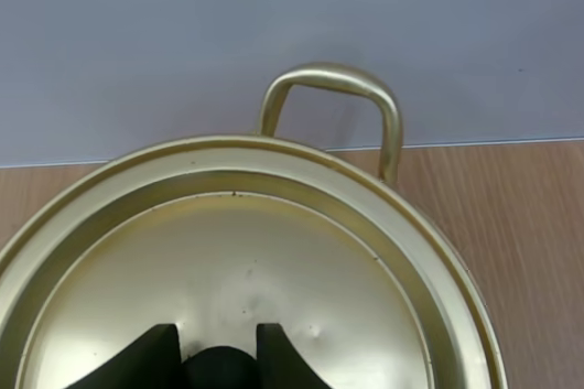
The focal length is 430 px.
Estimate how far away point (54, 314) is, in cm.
14.8
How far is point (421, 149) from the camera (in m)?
0.230
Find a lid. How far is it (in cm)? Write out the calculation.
Pixel: (218, 235)
Edge pixels: (13, 239), (475, 288)
Apparent size = √((475 − 13)² + (288 − 239)²) = 465 px
Physical size ≈ 15.2 cm
Distance = focal length × physical size ÷ apparent size = 430 × 15.2 ÷ 465 = 14.1 cm
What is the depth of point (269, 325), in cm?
12.5
